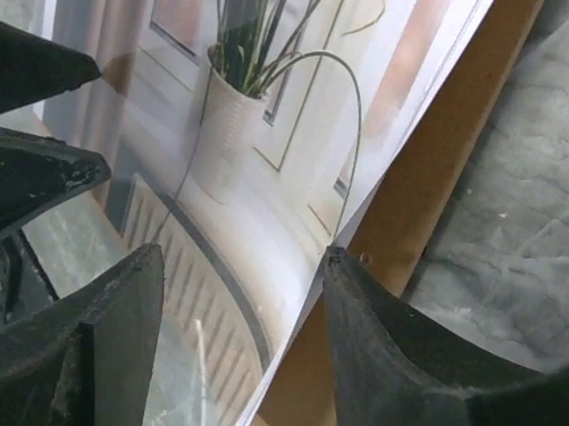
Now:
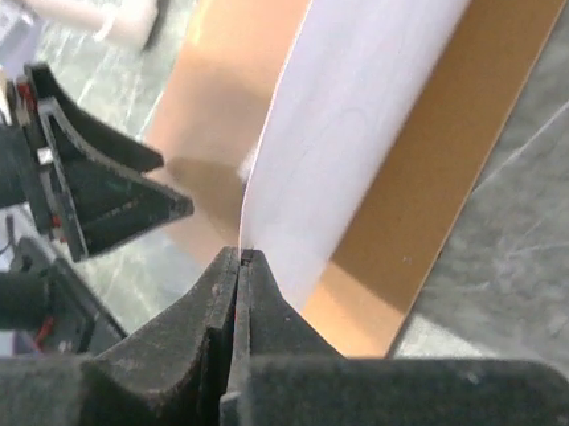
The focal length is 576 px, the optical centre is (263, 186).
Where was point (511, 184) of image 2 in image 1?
[521, 120]
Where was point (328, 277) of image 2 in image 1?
hidden
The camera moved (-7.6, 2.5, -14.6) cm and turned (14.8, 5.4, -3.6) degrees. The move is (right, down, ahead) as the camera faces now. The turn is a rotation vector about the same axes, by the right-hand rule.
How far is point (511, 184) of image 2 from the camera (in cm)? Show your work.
In image 1: (521, 120)
Lens distortion: small
With the camera's turn undone = (521, 120) rotated by (-14.8, -5.4, 3.6) degrees = (459, 284)
Disparity in y = 284 - 184 = 100 px
Pixels from centre = 284 - 186 = 98 px
Depth = (focal length * move down - pixels from centre * move ahead) / disparity = (576 * 2.5 - 98 * (-14.6)) / 100 = (1440 - (-1430.8)) / 100 = 2870.8 / 100 = 28.7 cm
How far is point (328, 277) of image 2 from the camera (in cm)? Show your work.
In image 1: hidden, so can't triangulate
Estimated depth ~ 35.3 cm
